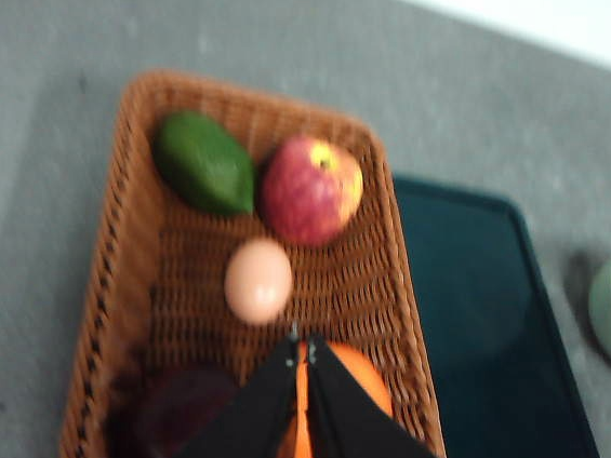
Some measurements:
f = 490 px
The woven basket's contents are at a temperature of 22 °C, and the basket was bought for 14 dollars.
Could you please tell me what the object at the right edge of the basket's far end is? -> It is a red and yellow fruit that looks like an apple or a peach.
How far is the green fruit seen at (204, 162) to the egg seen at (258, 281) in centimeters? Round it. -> About 9 cm
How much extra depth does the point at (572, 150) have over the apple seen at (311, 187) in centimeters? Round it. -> About 30 cm
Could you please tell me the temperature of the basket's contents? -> The basket's contents are at 22 °C.
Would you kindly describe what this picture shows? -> A dark gripper reaches over a brown woven basket holding several food items, with a dark tray beside it on a grey surface.
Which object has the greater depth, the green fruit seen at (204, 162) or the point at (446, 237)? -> The point at (446, 237)
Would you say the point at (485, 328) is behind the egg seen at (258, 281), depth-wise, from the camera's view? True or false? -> True
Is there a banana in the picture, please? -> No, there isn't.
